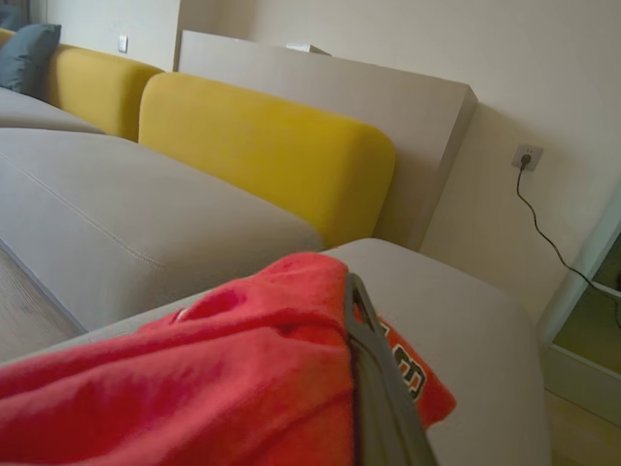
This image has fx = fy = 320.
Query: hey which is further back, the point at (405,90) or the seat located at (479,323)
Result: The point at (405,90).
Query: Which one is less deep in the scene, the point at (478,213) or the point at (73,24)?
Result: The point at (478,213).
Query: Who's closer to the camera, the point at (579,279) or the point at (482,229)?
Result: The point at (579,279).
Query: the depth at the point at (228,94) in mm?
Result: 1120 mm.
